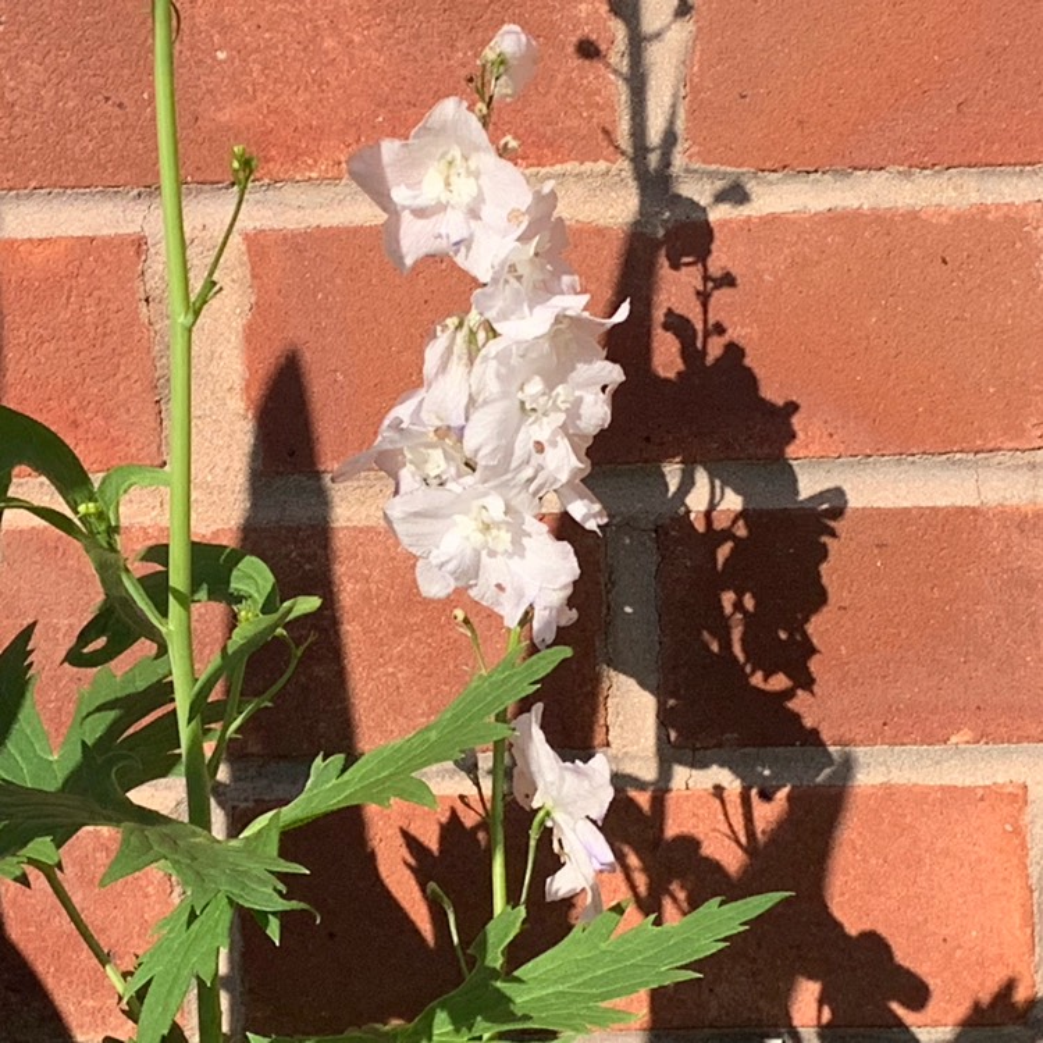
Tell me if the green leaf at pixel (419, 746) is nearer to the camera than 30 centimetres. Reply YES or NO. NO
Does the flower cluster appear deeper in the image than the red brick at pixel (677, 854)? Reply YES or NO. NO
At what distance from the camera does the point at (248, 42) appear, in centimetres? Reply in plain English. Seen from the camera, the point at (248, 42) lies at a depth of 60.7 centimetres.
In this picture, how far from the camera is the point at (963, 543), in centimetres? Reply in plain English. The point at (963, 543) lies at roughly 61.5 centimetres from the camera.
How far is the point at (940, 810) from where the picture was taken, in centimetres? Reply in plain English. The point at (940, 810) is at a depth of 62.8 centimetres.
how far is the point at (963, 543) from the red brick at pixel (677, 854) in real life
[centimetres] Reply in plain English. The 3D distance between the red brick at pixel (677, 854) and the point at (963, 543) comes to 12.3 centimetres.
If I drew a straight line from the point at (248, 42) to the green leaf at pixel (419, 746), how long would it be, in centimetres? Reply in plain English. Measured point to point, the point at (248, 42) and the green leaf at pixel (419, 746) are 22.1 centimetres apart.
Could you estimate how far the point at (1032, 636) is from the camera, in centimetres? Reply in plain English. Measured from the camera, the point at (1032, 636) is 61.7 centimetres away.
